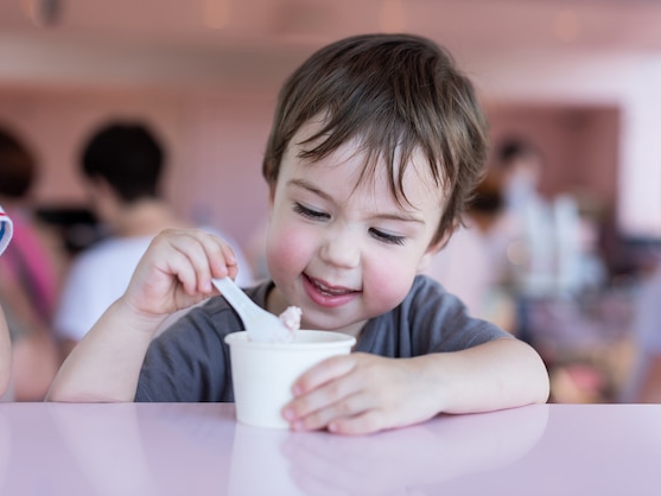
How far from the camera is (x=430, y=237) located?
1.07m

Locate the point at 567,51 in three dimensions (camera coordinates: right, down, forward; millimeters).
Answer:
(1811, -1499, 6912)

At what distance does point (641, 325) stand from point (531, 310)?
1.10m

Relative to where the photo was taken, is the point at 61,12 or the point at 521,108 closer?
the point at 61,12

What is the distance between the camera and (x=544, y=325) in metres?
3.57

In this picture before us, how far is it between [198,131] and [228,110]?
305mm

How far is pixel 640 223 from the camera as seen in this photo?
7.18 metres

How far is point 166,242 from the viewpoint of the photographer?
0.88m

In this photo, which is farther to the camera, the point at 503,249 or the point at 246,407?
the point at 503,249

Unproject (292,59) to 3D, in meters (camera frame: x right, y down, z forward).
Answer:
(-0.28, -1.41, 6.79)

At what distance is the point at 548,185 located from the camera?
822 cm

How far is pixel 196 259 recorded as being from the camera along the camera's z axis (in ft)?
2.84

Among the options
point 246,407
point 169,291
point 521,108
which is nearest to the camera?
point 246,407

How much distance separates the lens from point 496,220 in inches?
174

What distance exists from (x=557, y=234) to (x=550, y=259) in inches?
5.6

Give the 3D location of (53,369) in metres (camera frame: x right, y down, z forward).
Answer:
(-0.69, 0.30, 2.28)

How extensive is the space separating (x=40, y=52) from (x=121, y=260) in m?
4.42

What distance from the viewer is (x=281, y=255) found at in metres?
0.98

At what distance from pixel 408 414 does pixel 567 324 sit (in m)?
2.97

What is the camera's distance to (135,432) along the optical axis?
65 cm

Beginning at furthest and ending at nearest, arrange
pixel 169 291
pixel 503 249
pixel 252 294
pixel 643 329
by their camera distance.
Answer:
pixel 503 249 → pixel 643 329 → pixel 252 294 → pixel 169 291

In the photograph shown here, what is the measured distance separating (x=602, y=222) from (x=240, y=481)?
7.06 m

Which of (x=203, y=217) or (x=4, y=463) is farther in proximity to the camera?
(x=203, y=217)
